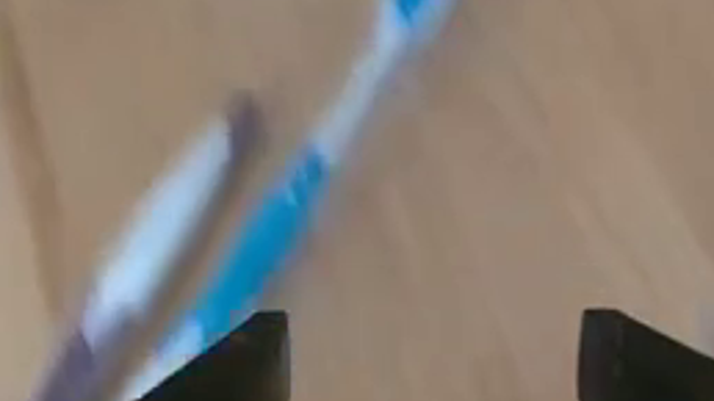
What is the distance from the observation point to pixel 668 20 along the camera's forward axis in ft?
0.648

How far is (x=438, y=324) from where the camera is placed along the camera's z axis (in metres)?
0.194

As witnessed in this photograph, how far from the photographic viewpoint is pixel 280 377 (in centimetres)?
9.0

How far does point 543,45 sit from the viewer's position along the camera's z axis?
20.5cm

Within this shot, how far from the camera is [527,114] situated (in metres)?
0.202

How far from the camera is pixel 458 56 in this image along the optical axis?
212 millimetres

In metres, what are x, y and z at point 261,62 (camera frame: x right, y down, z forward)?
(-0.025, -0.036, 0.229)

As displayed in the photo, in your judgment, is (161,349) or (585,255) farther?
(161,349)

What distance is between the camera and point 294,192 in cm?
21.0

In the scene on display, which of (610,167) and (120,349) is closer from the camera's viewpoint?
(610,167)

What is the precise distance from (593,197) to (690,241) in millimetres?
21

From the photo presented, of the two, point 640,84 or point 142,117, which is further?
point 142,117

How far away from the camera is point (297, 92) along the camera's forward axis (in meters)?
0.223

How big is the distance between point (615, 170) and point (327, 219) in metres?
0.065

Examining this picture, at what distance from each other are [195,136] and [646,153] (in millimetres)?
110

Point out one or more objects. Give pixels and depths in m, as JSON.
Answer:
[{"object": "blurred blue brush", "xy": [327, 164], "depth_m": 0.213}]

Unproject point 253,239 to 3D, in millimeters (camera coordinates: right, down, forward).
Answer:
(-24, 9, 209)

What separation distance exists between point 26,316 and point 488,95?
0.426 ft
